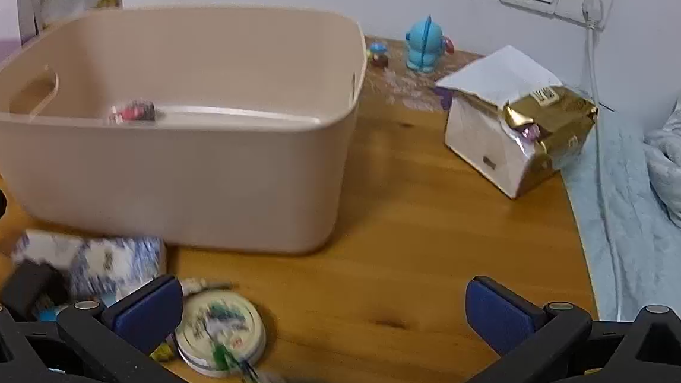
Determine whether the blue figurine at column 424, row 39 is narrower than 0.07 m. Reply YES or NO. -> YES
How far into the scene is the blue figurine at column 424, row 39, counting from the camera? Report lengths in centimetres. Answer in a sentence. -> The estimated depth of the blue figurine at column 424, row 39 from the camera is 52.6 cm.
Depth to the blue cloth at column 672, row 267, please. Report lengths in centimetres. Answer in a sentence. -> Relative to the camera, the blue cloth at column 672, row 267 sits at a depth of 37.3 cm.
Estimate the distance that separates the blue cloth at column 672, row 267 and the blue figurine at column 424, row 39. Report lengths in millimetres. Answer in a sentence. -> The blue figurine at column 424, row 39 lies at a distance from the blue cloth at column 672, row 267 of about 403 mm.
